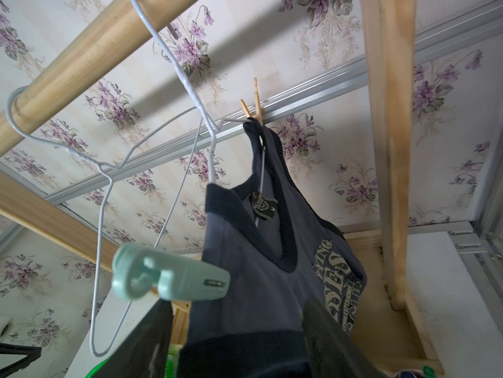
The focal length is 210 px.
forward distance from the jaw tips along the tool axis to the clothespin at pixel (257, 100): 30 cm.
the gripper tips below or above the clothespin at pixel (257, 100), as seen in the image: Below.
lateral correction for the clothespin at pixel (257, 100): Right.
